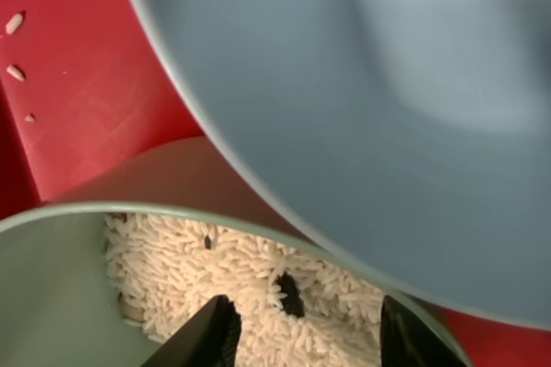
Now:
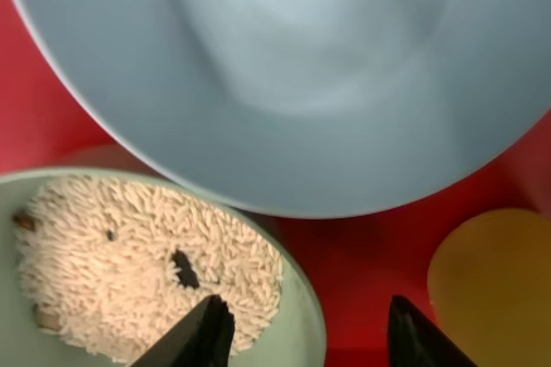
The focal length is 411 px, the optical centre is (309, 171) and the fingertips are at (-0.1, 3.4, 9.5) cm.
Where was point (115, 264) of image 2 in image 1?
[210, 273]
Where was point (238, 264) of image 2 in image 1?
[356, 299]
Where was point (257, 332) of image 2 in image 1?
out of view
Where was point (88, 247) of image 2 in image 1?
[182, 250]
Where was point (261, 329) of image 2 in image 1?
out of view
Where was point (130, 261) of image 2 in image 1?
[227, 274]
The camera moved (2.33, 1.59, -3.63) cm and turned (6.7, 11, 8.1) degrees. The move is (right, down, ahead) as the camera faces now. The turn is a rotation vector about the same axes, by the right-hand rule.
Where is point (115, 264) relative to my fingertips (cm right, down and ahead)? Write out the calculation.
Same point in image 1: (210, 273)
Lens distortion: small
Without the rotation = (210, 273) rotated by (-6.7, -11, -8.1) degrees = (137, 355)
Parallax in y = 355 - 264 = 91 px
Pixels from centre = 355 - 171 = 184 px
Depth = (focal length * move down - pixels from centre * move ahead) / parallax = (411 * 1.59 - 184 * (-3.63)) / 91 = (653.49 - (-667.92)) / 91 = 1321.41 / 91 = 14.5 cm
Right of the camera = (x - centre x) * depth / focal length = (115 - 309) * 14.5 / 411 = -6.8 cm
Down from the camera = (y - centre y) * depth / focal length = (264 - 171) * 14.5 / 411 = 3.3 cm
Offset = (right, down, depth) - fingertips = (-6.8, 3.3, 14.5) - (-0.1, 3.4, 9.5) = (-6.7, -0.1, 5.0) cm
Is that point where the fingertips would close? no
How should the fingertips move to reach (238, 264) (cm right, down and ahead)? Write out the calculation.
Same point in image 1: (356, 299)
Lens distortion: small
Without the rotation = (356, 299) rotated by (-6.7, -11, -8.1) degrees = (299, 350)
Parallax in y = 350 - 264 = 86 px
Pixels from centre = 350 - 171 = 179 px
Depth = (focal length * move down - pixels from centre * move ahead) / parallax = (411 * 1.59 - 179 * (-3.63)) / 86 = (653.49 - (-649.77)) / 86 = 1303.26 / 86 = 15.2 cm
Right of the camera = (x - centre x) * depth / focal length = (238 - 309) * 15.2 / 411 = -2.6 cm
Down from the camera = (y - centre y) * depth / focal length = (264 - 171) * 15.2 / 411 = 3.4 cm
Offset = (right, down, depth) - fingertips = (-2.6, 3.4, 15.2) - (-0.1, 3.4, 9.5) = (-2.5, 0.0, 5.7) cm
Is that point where the fingertips would close? no
